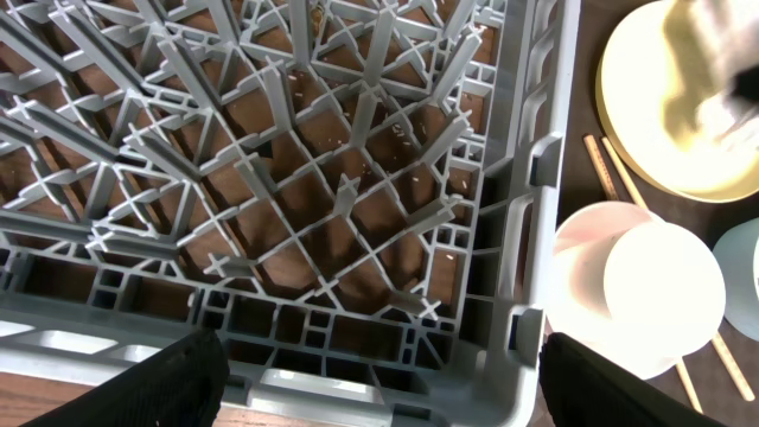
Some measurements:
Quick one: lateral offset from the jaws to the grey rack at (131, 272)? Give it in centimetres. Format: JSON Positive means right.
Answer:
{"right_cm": -16.1}
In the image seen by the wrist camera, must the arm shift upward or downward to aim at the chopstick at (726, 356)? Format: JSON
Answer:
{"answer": "down"}
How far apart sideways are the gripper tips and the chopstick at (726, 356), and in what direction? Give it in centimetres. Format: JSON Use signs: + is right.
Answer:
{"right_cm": 28.2}
